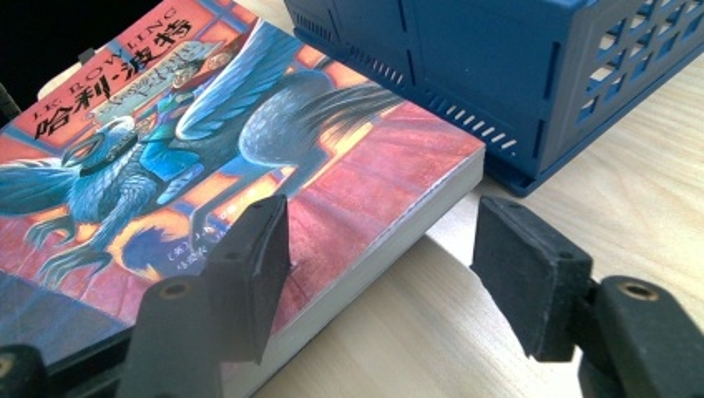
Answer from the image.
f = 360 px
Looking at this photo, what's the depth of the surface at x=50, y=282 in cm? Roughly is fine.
14 centimeters
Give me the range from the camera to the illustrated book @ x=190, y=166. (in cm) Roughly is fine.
15 centimeters
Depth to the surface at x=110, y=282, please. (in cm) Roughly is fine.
13 centimeters
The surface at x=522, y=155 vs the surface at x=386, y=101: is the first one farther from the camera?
yes
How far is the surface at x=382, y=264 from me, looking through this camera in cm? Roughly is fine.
12 centimeters
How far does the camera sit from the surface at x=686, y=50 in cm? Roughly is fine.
18 centimeters
